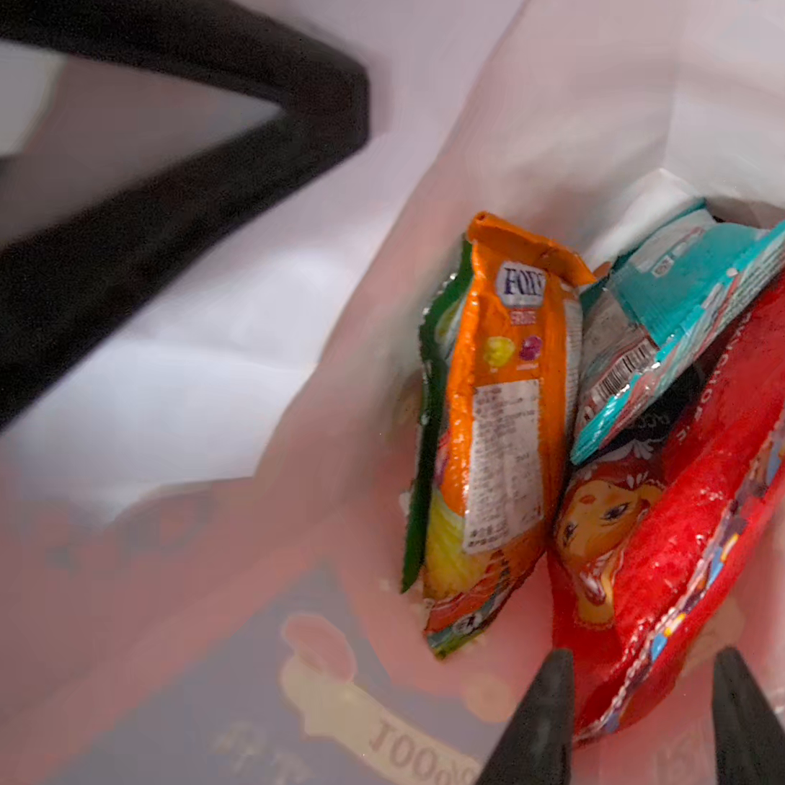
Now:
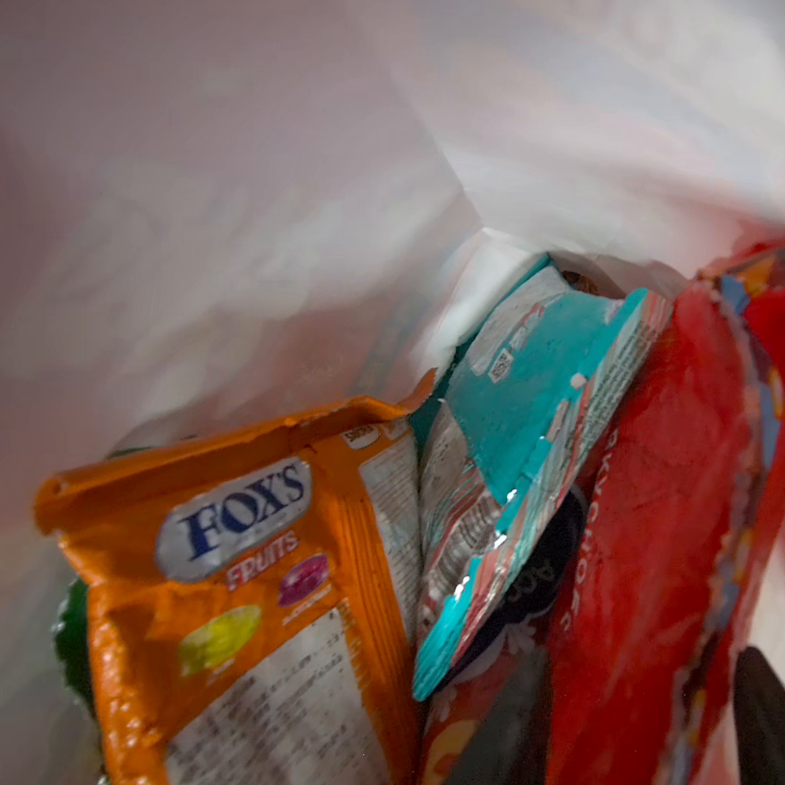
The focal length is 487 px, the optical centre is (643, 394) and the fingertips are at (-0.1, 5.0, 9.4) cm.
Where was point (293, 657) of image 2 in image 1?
[516, 393]
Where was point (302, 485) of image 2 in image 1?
[541, 289]
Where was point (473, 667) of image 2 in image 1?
[611, 455]
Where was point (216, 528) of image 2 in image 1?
[514, 283]
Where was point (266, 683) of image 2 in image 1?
[504, 396]
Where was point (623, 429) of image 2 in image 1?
[756, 312]
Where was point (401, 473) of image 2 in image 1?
[577, 323]
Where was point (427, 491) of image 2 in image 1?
[588, 346]
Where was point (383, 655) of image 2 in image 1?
[553, 428]
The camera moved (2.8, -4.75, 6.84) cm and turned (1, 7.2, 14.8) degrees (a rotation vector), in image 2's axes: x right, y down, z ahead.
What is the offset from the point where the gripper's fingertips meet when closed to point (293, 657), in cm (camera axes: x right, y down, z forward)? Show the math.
Same point in image 1: (516, 393)
Lens distortion: small
Without the rotation = (516, 393) rotated by (-1, -7.2, -14.8) degrees = (454, 444)
Shift in y = 444 - 657 = -213 px
Pixels from centre = 444 - 394 = 50 px
Depth = (focal length × move down - pixels from centre × move ahead) / shift = (487 × (-4.75) - 50 × 6.84) / (-213) = (-2313.25 - 342) / (-213) = -2655.25 / (-213) = 12.5 cm
Right of the camera ≈ -9.1 cm
Down from the camera ≈ 6.4 cm
Offset = (right, down, depth) - fingertips = (-9.1, 6.4, 12.5) - (-0.1, 5.0, 9.4) = (-9.0, 1.4, 3.1) cm
If I closed now, would that point be between the fingertips? no
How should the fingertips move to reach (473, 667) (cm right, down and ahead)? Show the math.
Same point in image 1: (611, 455)
Lens distortion: small
Without the rotation = (611, 455) rotated by (-1, -7.2, -14.8) degrees = (567, 479)
Shift in y = 479 - 667 = -188 px
Pixels from centre = 479 - 394 = 85 px
Depth = (focal length × move down - pixels from centre × move ahead) / shift = (487 × (-4.75) - 85 × 6.84) / (-188) = (-2313.25 - 581.4) / (-188) = -2894.65 / (-188) = 15.4 cm
Right of the camera ≈ -5.4 cm
Down from the camera ≈ 8.1 cm
Offset = (right, down, depth) - fingertips = (-5.4, 8.1, 15.4) - (-0.1, 5.0, 9.4) = (-5.3, 3.1, 6.0) cm
If I closed now, would that point be between the fingertips? no
